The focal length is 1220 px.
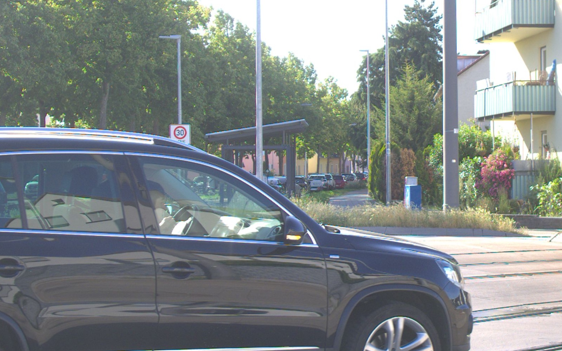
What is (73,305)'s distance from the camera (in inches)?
245

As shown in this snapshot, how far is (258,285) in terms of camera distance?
6722 millimetres

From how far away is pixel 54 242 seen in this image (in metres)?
6.26

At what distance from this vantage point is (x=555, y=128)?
39735mm

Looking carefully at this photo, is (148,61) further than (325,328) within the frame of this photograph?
Yes

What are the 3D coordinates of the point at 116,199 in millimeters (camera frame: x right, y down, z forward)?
(-900, 130, 6679)

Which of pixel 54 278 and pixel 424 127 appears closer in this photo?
pixel 54 278

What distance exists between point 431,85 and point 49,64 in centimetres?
3348

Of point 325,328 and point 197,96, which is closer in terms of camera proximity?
point 325,328

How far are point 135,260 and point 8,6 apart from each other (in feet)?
126

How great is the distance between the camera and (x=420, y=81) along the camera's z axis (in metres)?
78.0

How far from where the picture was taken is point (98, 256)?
6.32m

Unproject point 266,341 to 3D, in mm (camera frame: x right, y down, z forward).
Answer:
(-83, 912, 6719)

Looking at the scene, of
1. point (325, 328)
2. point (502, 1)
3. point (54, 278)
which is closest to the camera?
point (54, 278)

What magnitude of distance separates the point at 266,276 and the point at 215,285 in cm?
34

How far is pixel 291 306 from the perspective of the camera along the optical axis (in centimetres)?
675

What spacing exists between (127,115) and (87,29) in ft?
51.7

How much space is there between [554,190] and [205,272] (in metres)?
29.6

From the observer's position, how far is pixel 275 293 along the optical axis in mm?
6681

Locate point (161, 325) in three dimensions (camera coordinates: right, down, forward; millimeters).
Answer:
(-630, 787, 6434)

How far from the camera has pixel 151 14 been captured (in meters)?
51.2

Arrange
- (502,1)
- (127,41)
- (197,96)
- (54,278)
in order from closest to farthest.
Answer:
(54,278), (502,1), (127,41), (197,96)

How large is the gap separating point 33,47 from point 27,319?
139ft
